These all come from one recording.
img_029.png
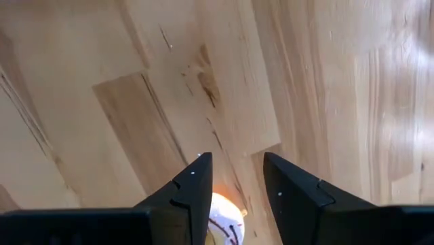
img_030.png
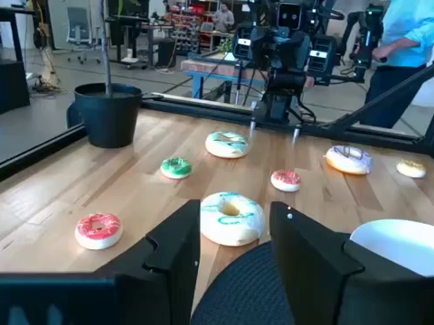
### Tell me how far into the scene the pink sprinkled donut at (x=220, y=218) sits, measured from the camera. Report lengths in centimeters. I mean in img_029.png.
It's 18.5 centimeters away.

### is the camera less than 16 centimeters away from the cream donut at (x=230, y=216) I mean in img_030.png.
No

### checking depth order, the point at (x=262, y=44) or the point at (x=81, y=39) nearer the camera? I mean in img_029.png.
The point at (x=81, y=39) is the nearer one.

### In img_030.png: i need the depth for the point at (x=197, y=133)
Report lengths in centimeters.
Looks like 66.8 centimeters.

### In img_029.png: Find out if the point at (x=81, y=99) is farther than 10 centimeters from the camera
Yes

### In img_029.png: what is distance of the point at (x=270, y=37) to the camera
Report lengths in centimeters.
I'd estimate 18.2 centimeters.

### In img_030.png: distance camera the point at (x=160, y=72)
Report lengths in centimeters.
That's 444.0 centimeters.

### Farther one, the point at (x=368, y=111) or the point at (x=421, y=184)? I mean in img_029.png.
The point at (x=421, y=184) is farther.

